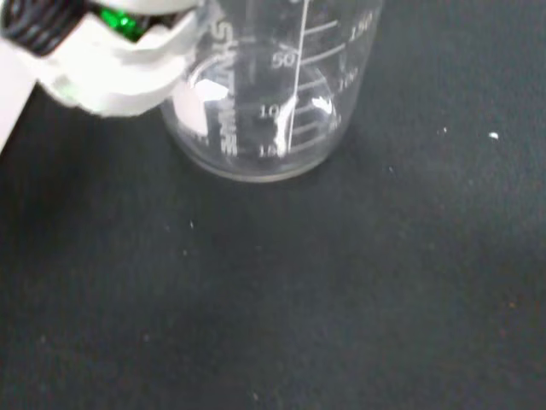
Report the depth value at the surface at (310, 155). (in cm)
16
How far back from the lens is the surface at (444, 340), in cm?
14
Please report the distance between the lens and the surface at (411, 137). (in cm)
18
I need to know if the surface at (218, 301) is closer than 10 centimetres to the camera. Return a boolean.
false
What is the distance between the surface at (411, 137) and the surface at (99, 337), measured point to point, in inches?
5
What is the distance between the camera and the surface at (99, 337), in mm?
135
